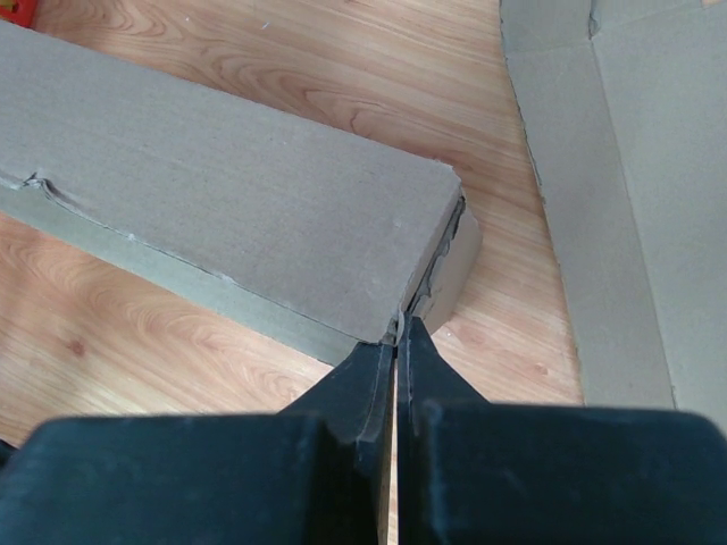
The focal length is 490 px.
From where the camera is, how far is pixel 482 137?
12.19 inches

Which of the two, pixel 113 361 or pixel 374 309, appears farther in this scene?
pixel 113 361

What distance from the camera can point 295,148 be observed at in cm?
16.3

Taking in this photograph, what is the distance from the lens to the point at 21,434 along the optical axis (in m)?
0.450

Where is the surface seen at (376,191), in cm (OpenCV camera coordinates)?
(0.4, -2.5, 15.0)

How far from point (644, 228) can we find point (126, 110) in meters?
0.278

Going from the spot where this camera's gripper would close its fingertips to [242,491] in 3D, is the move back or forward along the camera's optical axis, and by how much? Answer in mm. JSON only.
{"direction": "back", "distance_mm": 118}

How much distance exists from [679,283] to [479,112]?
162mm

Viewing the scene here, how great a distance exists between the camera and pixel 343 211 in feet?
0.488

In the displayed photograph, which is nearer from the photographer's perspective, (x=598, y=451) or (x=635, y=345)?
(x=598, y=451)

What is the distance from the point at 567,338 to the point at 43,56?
0.306 m

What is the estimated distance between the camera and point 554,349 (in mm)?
307

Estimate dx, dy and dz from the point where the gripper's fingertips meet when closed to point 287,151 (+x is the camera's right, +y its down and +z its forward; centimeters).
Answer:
(-2.8, -5.7, 1.3)

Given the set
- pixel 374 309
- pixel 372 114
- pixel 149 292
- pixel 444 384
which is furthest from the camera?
pixel 149 292

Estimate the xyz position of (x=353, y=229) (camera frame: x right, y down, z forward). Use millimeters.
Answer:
(-3, -13, 145)

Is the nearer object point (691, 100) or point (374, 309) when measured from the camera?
point (374, 309)

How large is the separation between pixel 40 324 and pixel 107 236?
1.078 ft

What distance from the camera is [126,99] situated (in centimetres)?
18.2

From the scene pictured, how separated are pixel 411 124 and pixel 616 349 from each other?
19.4 cm

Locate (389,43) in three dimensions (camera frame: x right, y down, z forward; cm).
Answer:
(1.8, -15.3, 32.2)

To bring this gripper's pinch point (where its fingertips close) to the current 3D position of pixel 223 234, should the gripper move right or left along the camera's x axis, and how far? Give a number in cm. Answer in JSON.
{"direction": "left", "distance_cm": 4.6}

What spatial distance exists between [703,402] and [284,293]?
0.280m

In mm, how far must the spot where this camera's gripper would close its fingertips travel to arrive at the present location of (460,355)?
191

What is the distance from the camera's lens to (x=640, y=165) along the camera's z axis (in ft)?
0.925

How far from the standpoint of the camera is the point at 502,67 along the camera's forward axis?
0.991 ft

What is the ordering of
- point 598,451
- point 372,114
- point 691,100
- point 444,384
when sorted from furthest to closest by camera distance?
point 372,114 → point 691,100 → point 444,384 → point 598,451

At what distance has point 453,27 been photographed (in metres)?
0.309
